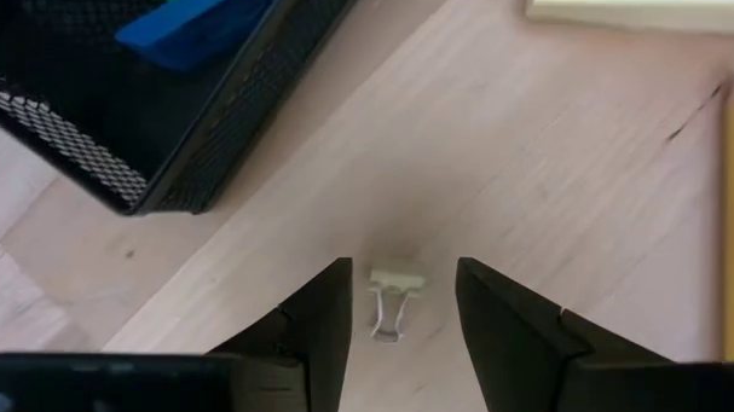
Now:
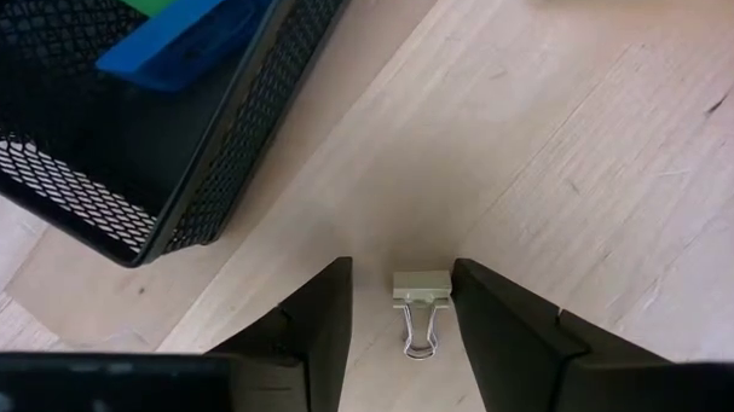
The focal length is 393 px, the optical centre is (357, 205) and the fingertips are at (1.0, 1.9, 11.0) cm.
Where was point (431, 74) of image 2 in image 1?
[421, 77]
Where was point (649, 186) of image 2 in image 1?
[611, 201]
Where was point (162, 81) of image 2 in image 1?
[172, 59]
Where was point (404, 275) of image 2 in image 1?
[383, 262]
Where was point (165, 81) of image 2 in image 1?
[174, 60]
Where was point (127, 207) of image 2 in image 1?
[127, 170]
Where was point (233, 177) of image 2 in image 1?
[228, 151]
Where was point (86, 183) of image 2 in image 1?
[91, 144]
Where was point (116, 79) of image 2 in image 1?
[131, 52]
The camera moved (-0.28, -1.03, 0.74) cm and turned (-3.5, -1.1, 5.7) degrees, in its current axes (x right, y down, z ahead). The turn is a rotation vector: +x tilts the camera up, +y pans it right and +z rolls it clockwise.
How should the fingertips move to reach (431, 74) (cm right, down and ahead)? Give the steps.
Same point in image 1: (421, 77)
Lens distortion: small
With the camera's turn undone = (421, 77) rotated by (3.5, 1.1, -5.7) degrees = (416, 43)
Shift in y = 43 − 74 = -31 px
Pixels from centre = 43 − 205 = -162 px
Depth = (focal length × move down − pixels from centre × move ahead) / shift = (393 × (-1.03) − (-162) × 0.74) / (-31) = (-404.79 − (-119.88)) / (-31) = -284.91 / (-31) = 9.2 cm
Right of the camera = (x − centre x) × depth / focal length = (431 − 357) × 9.2 / 393 = 1.7 cm
Down from the camera = (y − centre y) × depth / focal length = (74 − 205) × 9.2 / 393 = -3.1 cm
From the fingertips = (right, down, depth) − fingertips = (1.7, -3.1, 9.2) − (1.0, 1.9, 11.0) = (0.7, -5.0, -1.8) cm
Would the fingertips close on that exact spot? no
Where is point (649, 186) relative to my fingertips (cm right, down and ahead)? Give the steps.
Same point in image 1: (611, 201)
Lens distortion: small
With the camera's turn undone = (611, 201) rotated by (3.5, 1.1, -5.7) degrees = (620, 151)
Shift in y = 151 − 186 = -35 px
Pixels from centre = 151 − 205 = -54 px
Depth = (focal length × move down − pixels from centre × move ahead) / shift = (393 × (-1.03) − (-54) × 0.74) / (-35) = (-404.79 − (-39.96)) / (-35) = -364.83 / (-35) = 10.4 cm
Right of the camera = (x − centre x) × depth / focal length = (649 − 357) × 10.4 / 393 = 7.7 cm
Down from the camera = (y − centre y) × depth / focal length = (186 − 205) × 10.4 / 393 = -0.5 cm
From the fingertips = (right, down, depth) − fingertips = (7.7, -0.5, 10.4) − (1.0, 1.9, 11.0) = (6.7, -2.4, -0.6) cm
Would the fingertips close on that exact spot? no
